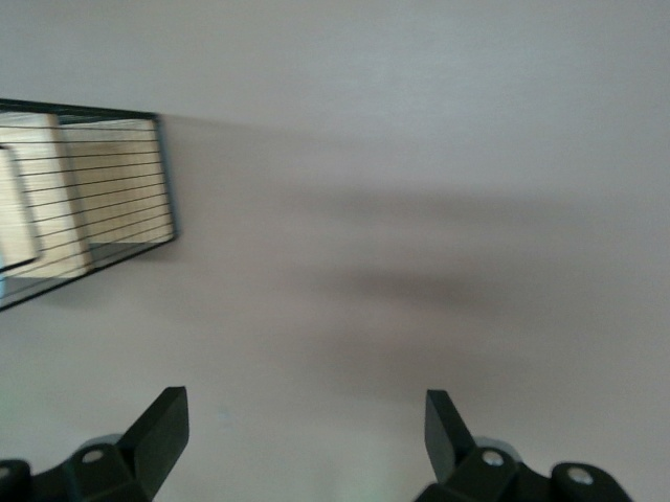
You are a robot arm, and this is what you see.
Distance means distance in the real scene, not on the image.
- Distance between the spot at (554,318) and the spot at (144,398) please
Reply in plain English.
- Around 59.4 centimetres, point to point.
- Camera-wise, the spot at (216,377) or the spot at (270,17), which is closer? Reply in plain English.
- That would be the spot at (270,17).
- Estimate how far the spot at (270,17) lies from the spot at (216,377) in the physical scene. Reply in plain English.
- About 47.2 centimetres.
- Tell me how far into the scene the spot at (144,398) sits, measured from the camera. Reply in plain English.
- About 62.9 centimetres.
